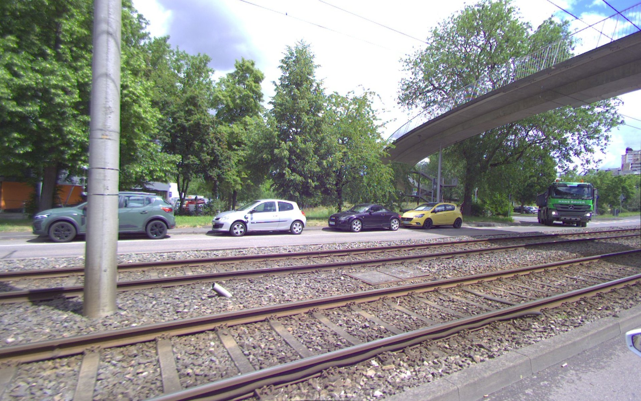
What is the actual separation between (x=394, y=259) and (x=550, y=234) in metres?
11.3

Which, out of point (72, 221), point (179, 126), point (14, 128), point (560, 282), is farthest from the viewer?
point (179, 126)

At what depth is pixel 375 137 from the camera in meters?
23.1

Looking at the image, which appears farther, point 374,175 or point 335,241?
point 374,175

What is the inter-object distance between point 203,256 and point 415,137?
22.0 meters

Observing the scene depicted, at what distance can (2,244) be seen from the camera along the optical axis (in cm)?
912

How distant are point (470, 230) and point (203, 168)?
20.3 metres

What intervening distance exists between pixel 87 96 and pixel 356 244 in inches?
308

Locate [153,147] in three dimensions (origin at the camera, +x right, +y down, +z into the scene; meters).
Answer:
(-7.70, -2.40, 14.95)

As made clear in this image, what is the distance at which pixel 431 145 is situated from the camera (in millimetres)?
26933

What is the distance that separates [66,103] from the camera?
1166cm

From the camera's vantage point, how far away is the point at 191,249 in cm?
826

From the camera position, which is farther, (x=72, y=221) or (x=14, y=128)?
(x=14, y=128)

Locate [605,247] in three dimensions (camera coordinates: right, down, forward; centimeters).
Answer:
(992, 151, 1153)

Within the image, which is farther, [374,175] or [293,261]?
[374,175]

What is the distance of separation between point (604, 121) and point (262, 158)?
2354 centimetres

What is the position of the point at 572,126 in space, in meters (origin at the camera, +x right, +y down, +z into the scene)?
(19.43, -5.69, 25.57)

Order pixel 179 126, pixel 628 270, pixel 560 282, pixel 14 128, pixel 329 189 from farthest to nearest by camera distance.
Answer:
pixel 179 126
pixel 329 189
pixel 14 128
pixel 628 270
pixel 560 282

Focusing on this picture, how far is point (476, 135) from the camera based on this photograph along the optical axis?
28.3 metres

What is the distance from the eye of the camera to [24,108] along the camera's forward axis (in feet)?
37.1

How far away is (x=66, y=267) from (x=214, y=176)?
67.8 ft

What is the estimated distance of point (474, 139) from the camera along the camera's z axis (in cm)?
3006

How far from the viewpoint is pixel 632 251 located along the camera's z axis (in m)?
11.3
